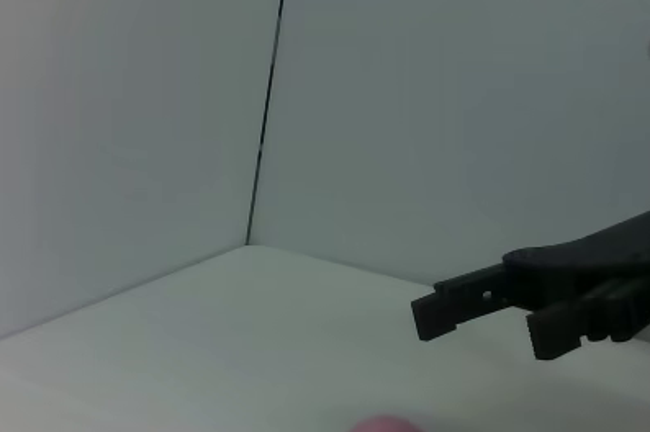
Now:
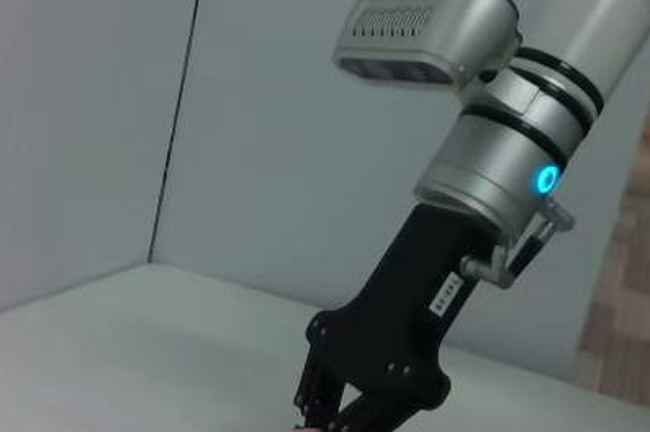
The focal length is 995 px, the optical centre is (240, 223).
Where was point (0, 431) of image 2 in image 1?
[119, 406]
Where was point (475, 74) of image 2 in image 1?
moved
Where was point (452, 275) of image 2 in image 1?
moved
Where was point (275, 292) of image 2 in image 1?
[373, 270]
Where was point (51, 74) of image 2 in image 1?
[150, 68]
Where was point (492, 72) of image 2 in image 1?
moved
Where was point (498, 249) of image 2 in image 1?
moved
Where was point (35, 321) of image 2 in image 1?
[143, 304]
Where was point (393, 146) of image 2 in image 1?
[487, 122]
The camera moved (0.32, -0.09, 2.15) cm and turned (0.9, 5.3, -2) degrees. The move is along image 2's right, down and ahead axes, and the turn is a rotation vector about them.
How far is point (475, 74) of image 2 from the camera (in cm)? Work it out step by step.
In image 1: it moved, so can't triangulate
Depth ~ 42.5 cm
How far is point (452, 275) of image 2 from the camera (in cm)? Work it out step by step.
In image 1: it moved, so can't triangulate
Depth ~ 41.3 cm
